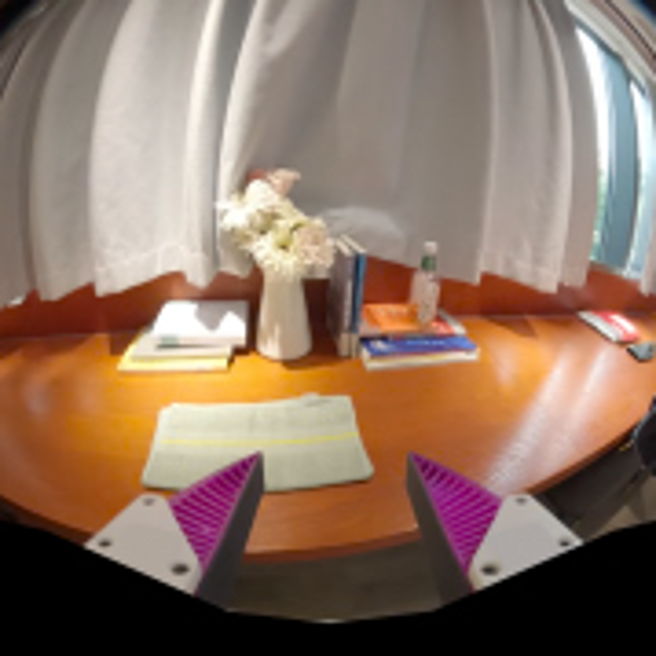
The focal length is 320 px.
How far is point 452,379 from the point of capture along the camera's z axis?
0.667 meters

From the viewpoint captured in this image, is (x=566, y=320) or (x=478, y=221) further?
(x=566, y=320)

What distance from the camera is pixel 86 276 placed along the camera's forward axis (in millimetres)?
653

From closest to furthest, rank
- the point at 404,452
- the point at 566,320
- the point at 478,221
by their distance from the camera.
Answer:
the point at 404,452
the point at 478,221
the point at 566,320

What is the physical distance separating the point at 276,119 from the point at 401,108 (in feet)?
1.018

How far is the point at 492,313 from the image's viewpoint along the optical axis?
97.8 cm

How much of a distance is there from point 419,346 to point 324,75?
69.4 centimetres

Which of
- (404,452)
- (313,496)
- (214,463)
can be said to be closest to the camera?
(313,496)

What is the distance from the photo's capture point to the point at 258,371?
2.204 ft

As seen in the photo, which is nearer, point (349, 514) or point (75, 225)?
point (349, 514)

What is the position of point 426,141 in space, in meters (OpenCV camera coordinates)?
(0.244, -0.466, 0.672)

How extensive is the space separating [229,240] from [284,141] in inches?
10.82

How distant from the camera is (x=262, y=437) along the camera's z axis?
0.504 m

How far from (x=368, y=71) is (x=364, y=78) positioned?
25 mm

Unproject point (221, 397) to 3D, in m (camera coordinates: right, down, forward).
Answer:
(-0.207, 0.135, 0.591)

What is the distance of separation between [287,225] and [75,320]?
0.744 m

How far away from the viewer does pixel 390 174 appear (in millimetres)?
733

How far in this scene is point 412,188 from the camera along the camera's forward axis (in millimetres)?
750

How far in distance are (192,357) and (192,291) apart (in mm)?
207

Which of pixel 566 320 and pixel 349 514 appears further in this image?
pixel 566 320

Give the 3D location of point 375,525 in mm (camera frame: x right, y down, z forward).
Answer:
(64, 266, 369)

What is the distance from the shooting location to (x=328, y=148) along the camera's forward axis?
2.199 ft

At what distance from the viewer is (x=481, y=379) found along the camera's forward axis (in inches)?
26.26
